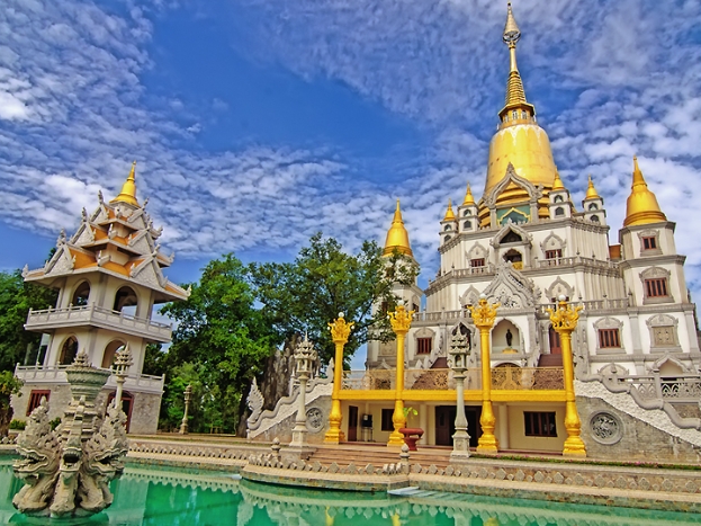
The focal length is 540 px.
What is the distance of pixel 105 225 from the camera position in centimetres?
2938

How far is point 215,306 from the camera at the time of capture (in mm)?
28413

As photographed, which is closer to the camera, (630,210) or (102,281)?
(102,281)

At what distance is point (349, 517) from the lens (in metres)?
10.5

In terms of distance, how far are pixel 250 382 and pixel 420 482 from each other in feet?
55.5

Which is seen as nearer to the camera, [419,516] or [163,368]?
[419,516]

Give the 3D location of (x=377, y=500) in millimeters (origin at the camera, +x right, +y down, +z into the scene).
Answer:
(611, 5367, 12104)

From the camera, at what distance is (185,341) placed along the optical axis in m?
29.4

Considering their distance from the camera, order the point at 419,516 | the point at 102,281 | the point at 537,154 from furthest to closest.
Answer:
1. the point at 537,154
2. the point at 102,281
3. the point at 419,516

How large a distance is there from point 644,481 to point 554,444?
8.29 meters

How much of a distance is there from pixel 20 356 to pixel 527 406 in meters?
26.6

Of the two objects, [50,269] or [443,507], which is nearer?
[443,507]

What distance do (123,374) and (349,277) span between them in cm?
1099

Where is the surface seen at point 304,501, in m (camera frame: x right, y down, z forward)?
(-1.04, 5.37, 12.06)

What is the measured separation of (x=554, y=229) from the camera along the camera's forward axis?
33687 mm

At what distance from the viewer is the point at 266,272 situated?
2832 cm

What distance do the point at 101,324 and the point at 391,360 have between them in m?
16.8

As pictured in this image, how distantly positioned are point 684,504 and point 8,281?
3518 cm

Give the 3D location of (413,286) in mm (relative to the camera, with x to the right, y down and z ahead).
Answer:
(4409, 1658, 37437)

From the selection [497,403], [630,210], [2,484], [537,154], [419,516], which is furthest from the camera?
[537,154]

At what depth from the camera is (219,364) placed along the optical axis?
2609cm

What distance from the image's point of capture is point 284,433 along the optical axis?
70.8ft

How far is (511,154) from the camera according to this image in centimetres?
4010
